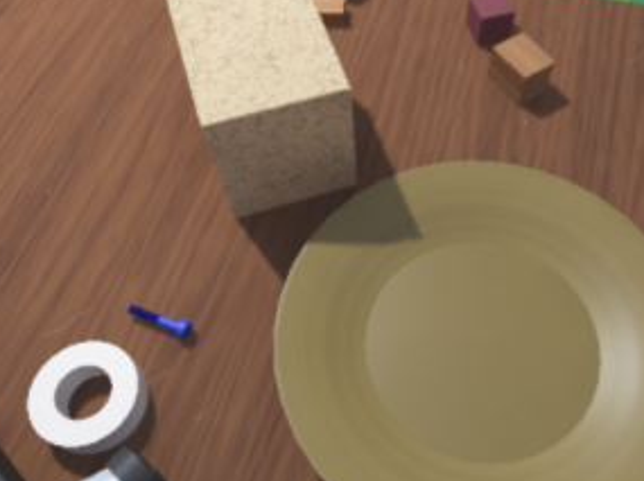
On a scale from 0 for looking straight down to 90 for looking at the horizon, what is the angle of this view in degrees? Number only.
31
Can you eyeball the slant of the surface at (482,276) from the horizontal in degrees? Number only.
0
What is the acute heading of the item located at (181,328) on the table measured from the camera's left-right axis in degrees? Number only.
24
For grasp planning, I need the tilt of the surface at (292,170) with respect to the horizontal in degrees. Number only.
90
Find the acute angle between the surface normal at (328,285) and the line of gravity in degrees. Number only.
23
